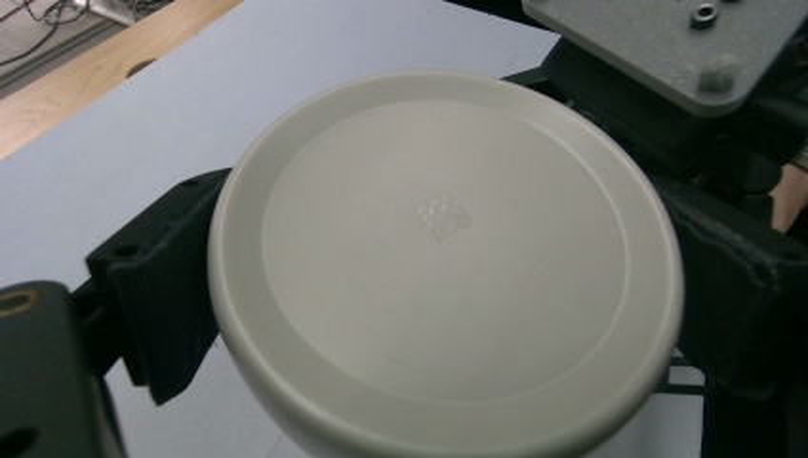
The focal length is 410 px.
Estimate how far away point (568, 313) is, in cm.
6.8
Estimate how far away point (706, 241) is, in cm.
7.2
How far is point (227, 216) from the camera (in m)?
0.075
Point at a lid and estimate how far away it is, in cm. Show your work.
Location: (446, 277)
Opposite edges: (210, 261), (679, 268)
Size in the image = sqrt((679 - 210)^2 + (268 - 261)^2) = 469 px
Real size: about 8.1 cm
Distance = focal length * real size / size in the image = 410 * 8.1 / 469 = 7.1 cm
